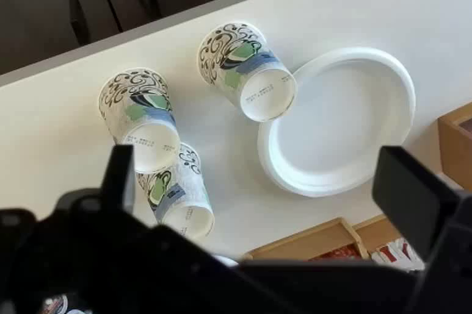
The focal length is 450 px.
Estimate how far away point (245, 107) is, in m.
0.450
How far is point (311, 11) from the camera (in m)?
0.535
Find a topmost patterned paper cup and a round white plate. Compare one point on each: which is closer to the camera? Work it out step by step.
Topmost patterned paper cup: at (240, 67), depth ≈ 45.0 cm
Round white plate: at (349, 116), depth ≈ 61.6 cm
Comparison: 45.0 < 61.6
Closer: topmost patterned paper cup
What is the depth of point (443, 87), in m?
0.627
